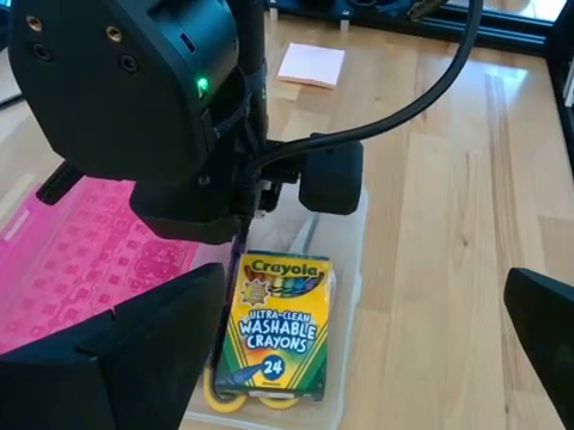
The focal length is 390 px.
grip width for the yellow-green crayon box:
7.0 cm.
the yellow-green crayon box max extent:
10.3 cm.
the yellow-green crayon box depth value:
26.0 cm.
